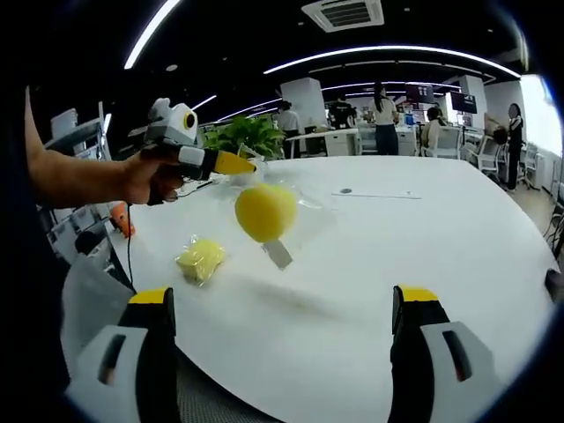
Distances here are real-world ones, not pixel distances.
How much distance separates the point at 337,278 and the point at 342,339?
0.363ft

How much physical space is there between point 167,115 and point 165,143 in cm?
4.9

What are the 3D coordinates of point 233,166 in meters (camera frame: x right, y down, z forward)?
(-0.061, -0.053, 0.220)

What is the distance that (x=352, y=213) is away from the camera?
45.9 cm

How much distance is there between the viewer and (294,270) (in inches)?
12.46

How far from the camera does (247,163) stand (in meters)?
0.222

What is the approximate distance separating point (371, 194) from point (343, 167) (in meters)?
0.382

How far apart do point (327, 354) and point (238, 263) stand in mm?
256

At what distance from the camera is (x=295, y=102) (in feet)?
16.205

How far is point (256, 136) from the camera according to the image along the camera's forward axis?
0.751m

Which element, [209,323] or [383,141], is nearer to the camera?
[209,323]

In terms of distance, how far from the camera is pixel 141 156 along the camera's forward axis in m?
0.194

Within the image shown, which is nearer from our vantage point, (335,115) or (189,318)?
(189,318)

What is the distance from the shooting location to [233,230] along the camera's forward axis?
1.654 feet

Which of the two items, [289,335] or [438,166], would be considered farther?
[438,166]

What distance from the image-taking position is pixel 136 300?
0.223ft

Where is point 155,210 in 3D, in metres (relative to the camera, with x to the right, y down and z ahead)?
(-0.757, 0.009, 0.915)
